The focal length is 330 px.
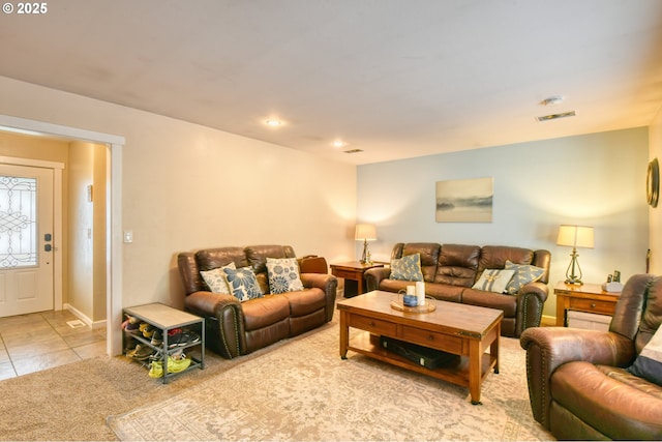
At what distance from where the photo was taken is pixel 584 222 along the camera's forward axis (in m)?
4.06

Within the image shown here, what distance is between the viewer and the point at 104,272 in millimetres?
4090

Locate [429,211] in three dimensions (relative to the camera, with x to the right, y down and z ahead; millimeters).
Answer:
(1592, -150, 5281)

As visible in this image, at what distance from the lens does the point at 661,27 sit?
1804 mm

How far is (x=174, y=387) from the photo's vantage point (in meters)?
2.55

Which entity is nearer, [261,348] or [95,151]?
[261,348]

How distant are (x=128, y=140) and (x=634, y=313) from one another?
14.3ft

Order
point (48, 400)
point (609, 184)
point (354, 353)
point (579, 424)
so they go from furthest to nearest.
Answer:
1. point (609, 184)
2. point (354, 353)
3. point (48, 400)
4. point (579, 424)

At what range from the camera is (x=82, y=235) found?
4.35 metres

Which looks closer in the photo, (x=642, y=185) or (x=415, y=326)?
(x=415, y=326)

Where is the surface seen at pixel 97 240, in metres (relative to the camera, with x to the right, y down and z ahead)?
(-2.88, 0.24, 4.05)

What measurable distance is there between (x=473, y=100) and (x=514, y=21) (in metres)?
1.19

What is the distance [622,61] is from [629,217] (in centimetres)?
244

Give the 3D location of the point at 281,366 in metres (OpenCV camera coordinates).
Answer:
(-0.43, 1.27, 2.86)

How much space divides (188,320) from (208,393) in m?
0.67

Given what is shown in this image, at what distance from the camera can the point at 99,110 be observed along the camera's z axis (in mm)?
3023

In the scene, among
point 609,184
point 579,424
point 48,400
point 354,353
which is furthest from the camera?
point 609,184

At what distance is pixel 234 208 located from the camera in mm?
4168

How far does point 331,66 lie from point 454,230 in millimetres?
3542

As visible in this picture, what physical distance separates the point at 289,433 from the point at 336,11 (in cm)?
240

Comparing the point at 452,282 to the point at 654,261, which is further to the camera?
the point at 452,282

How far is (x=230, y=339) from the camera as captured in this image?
299 centimetres

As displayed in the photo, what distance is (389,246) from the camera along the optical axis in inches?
227
